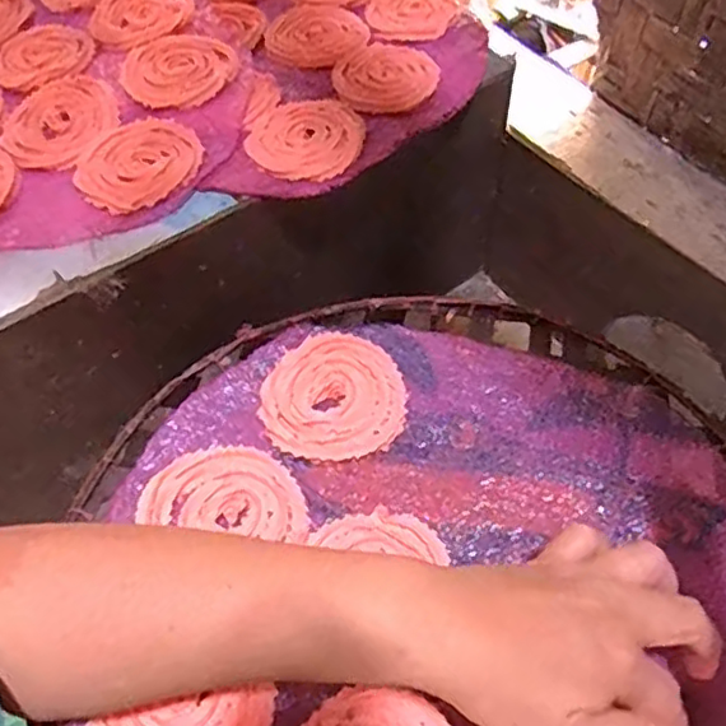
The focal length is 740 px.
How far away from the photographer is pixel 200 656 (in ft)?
0.904

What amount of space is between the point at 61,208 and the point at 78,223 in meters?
0.018

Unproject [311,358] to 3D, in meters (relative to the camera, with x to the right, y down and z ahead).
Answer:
(-0.032, -0.003, 0.458)

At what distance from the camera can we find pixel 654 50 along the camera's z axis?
0.708 metres

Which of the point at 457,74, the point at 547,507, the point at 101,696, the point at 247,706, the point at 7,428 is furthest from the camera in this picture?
the point at 457,74

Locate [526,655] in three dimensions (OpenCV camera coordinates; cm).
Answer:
(6.2, 11.1, 28.2)

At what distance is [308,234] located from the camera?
0.550m

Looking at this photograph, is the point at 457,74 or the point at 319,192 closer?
the point at 319,192

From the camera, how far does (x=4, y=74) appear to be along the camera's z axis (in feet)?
1.900

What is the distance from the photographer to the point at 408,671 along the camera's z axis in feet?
0.916

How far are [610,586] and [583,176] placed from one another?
0.493 metres

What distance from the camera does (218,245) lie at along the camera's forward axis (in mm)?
506

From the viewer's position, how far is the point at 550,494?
1.336ft

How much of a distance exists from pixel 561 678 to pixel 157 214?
0.372 m

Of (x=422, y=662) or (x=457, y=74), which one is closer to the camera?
(x=422, y=662)

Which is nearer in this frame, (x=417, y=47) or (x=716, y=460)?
(x=716, y=460)

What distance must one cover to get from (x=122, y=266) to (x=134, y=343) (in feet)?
0.220

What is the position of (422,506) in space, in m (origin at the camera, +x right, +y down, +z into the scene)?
(0.033, 0.079, 0.407)

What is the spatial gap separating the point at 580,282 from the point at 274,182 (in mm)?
283

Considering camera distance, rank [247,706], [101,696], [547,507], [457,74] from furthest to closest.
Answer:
[457,74] → [547,507] → [247,706] → [101,696]

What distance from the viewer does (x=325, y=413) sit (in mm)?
437

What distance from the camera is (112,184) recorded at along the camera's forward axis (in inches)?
19.98

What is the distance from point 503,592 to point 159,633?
13.5 centimetres
